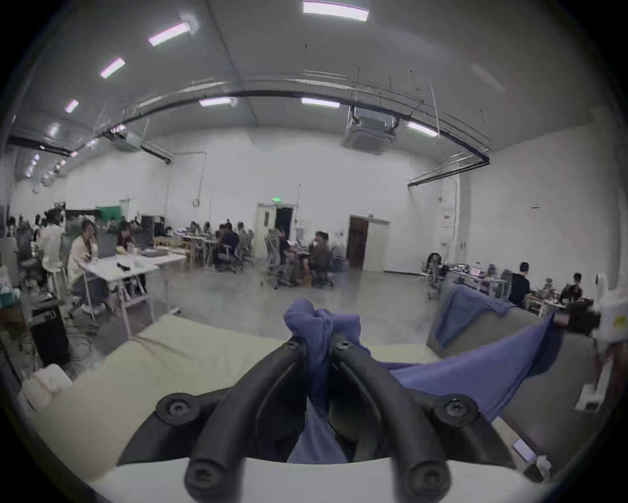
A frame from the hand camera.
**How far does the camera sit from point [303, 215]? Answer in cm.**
683.4 cm

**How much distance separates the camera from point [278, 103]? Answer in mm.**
4788 mm

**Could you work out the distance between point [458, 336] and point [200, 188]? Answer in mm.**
8454 mm

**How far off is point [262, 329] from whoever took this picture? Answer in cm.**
215.0 cm

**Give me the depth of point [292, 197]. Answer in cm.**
674.3 cm

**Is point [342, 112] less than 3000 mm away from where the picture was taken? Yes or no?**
no

